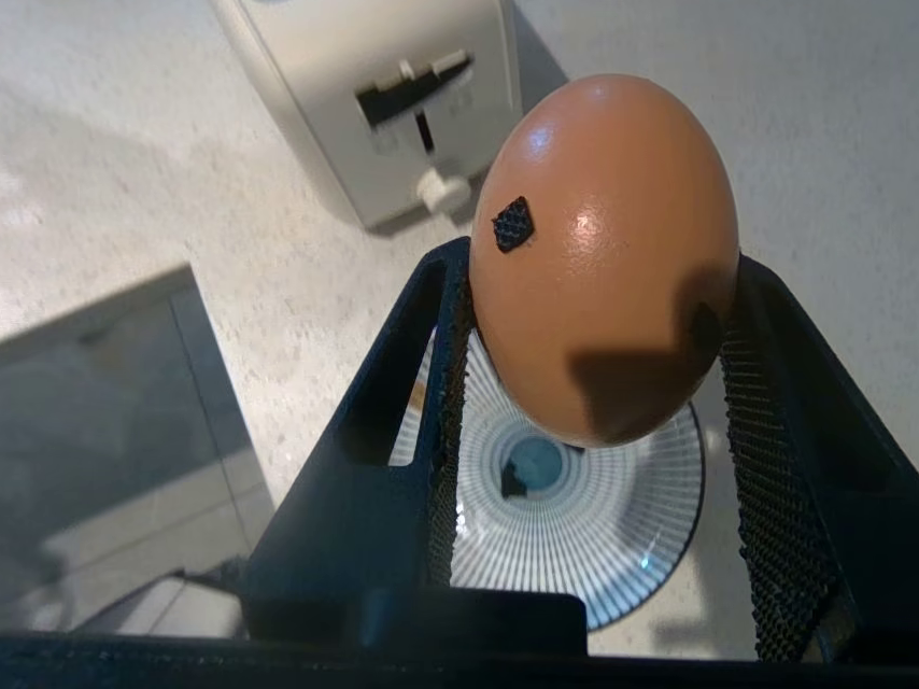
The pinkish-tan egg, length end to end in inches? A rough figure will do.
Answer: 2
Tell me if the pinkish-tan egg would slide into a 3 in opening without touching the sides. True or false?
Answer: true
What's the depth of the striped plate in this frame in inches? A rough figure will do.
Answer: 15
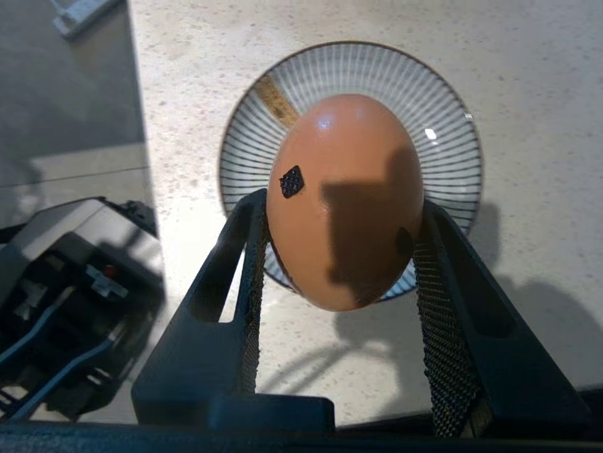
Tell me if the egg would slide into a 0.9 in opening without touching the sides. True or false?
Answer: false
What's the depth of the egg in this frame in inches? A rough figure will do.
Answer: 4
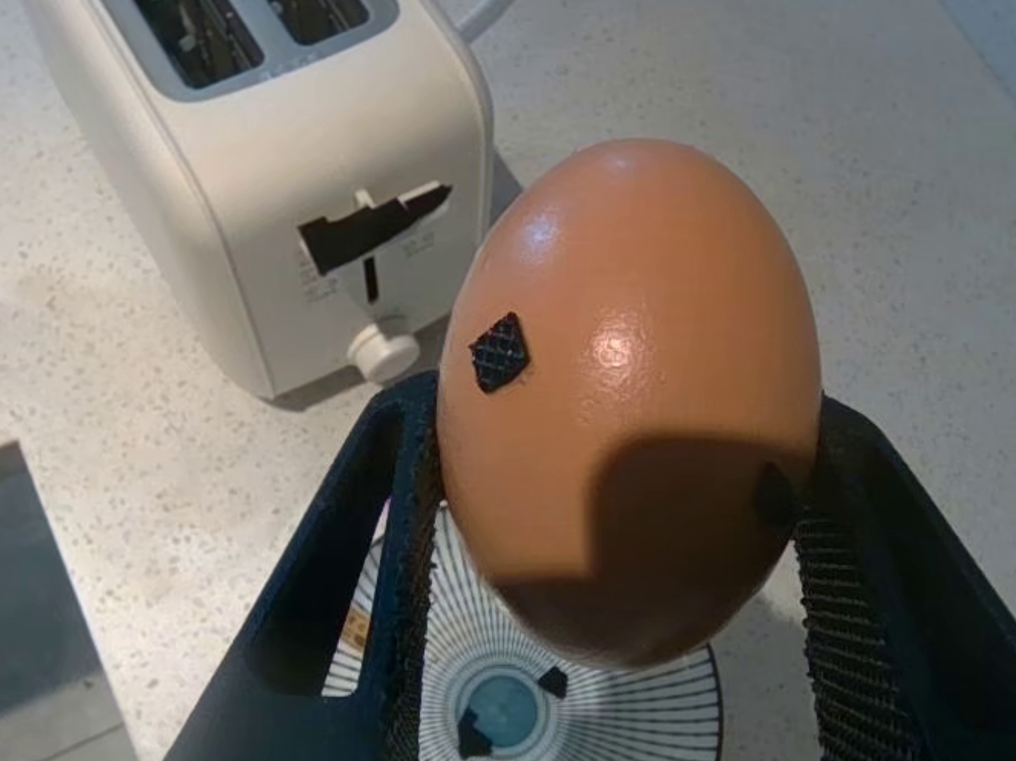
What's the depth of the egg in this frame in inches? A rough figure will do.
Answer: 4
